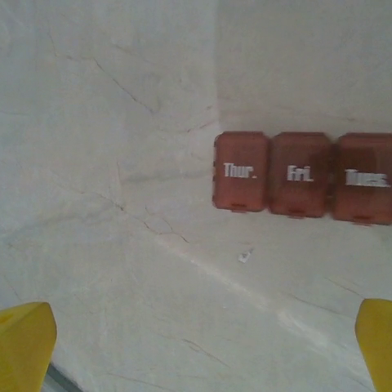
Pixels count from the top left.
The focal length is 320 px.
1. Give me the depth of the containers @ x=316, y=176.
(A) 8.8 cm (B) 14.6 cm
B
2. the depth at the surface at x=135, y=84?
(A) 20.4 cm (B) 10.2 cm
A
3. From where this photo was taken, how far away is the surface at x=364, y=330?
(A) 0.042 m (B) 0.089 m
B
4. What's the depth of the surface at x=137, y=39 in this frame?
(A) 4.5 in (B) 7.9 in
B
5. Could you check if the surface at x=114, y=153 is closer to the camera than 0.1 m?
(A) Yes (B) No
B
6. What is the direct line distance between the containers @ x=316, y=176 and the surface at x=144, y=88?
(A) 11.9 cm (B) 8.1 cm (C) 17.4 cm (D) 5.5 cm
A
